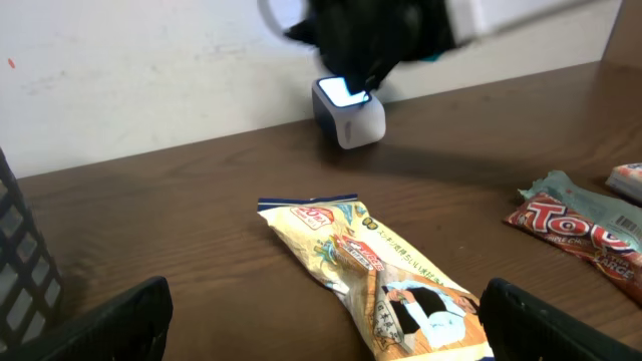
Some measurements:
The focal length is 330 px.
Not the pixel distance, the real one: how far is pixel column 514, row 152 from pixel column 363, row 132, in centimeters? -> 22.5 centimeters
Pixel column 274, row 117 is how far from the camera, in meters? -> 0.611 meters
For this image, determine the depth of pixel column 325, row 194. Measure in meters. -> 0.422 meters
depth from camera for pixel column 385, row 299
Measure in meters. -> 0.200 meters
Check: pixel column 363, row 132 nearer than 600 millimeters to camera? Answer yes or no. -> Yes
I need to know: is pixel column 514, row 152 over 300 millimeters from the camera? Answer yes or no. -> Yes
